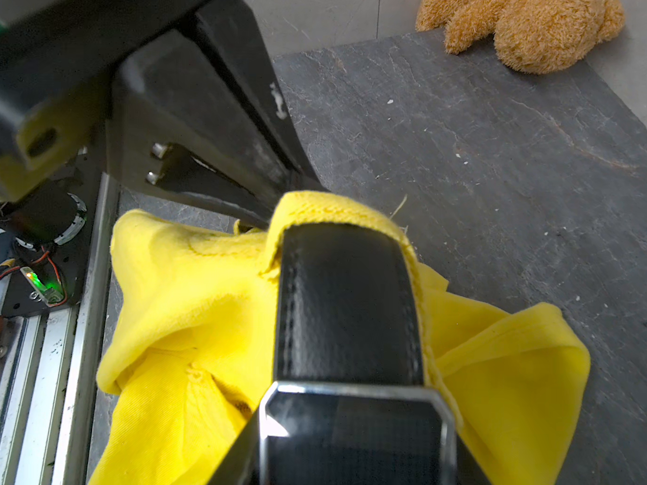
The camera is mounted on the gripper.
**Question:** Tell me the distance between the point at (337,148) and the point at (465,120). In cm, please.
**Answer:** 18.5 cm

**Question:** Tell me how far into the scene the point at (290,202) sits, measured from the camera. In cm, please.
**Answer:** 8.8 cm

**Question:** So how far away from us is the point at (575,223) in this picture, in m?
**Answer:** 0.336 m

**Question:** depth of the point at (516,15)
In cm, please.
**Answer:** 38.5 cm

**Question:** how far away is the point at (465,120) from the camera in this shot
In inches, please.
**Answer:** 16.6 in

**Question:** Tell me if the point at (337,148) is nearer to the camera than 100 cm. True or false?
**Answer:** True

